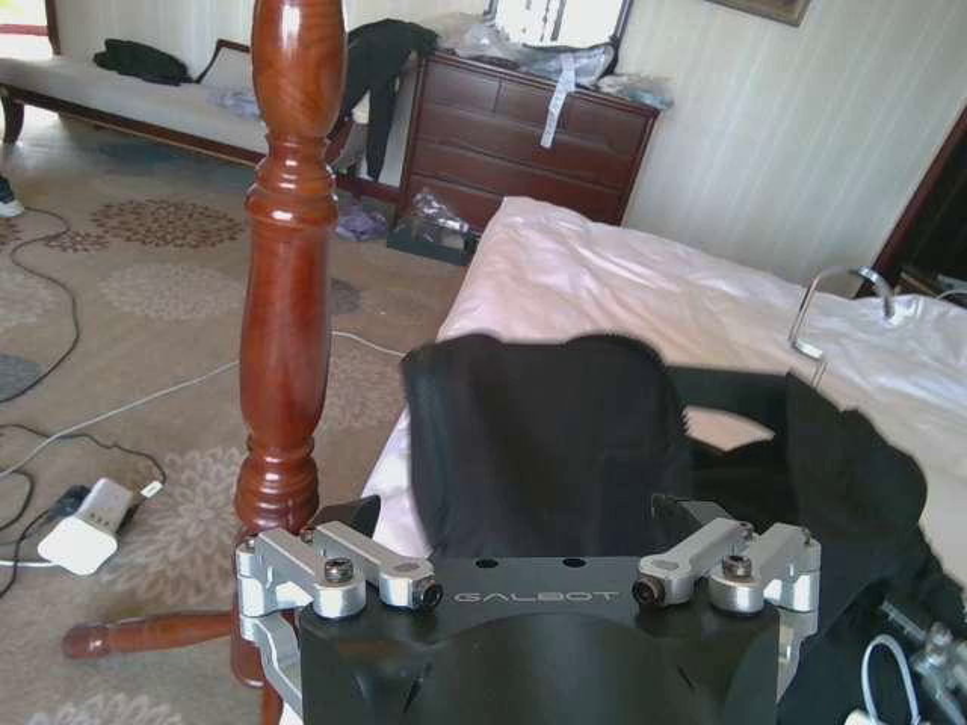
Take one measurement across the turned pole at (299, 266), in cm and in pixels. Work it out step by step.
Physical span ≈ 7.1 cm
Edge pixels: (251, 265), (326, 267)
Apparent span = √((326 - 251)² + (267 - 265)²) = 75 px
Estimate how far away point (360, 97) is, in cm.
262.7
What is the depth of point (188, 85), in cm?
327.5
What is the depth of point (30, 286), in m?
1.884
